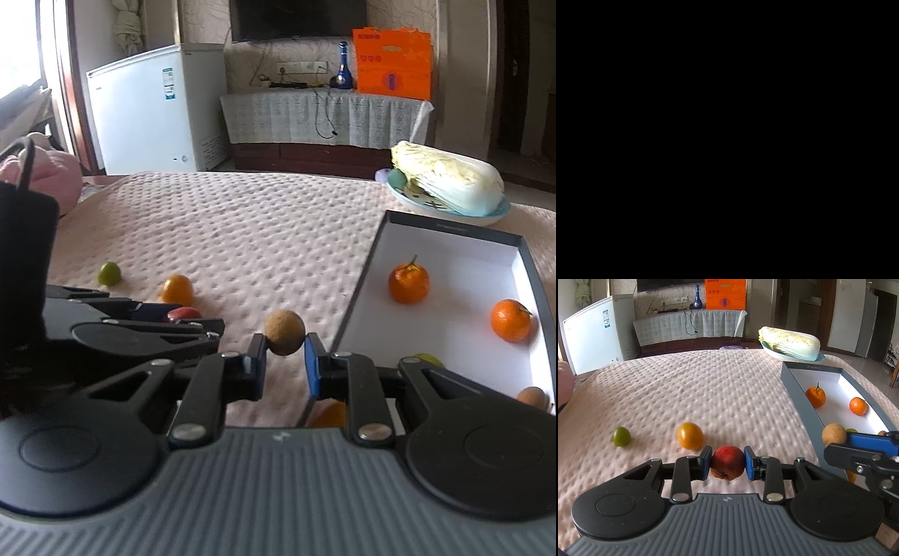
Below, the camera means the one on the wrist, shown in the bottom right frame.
Let me know the depth of the small green fruit seen at (620,436). Tell me briefly. -> Somewhere near 7 inches.
Depth of the cabbage seen at (789,343) minus depth of point (791,371)? Answer in a sentence. -> The gap is 3 inches.
Depth order question: does the red fruit seen at (727,462) come after the orange-yellow fruit seen at (689,436) going away from the camera? Yes or no? -> no
